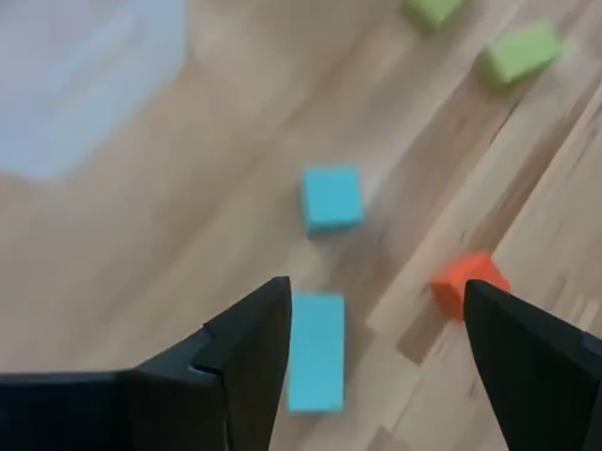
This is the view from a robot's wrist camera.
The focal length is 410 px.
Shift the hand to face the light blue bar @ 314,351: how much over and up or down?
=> Left: 0.030m, down: 0.077m
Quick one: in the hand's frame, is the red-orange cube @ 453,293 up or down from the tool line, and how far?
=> Down: 0.056m
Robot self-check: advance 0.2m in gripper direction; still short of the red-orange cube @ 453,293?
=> Nope
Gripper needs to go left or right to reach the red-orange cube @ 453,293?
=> Right
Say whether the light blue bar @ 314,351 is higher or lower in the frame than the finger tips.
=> Lower
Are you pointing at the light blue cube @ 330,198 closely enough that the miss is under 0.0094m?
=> Nope
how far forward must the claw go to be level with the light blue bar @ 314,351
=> About 0.081m
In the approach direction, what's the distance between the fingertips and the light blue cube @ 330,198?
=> About 0.110m
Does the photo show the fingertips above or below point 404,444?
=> Above
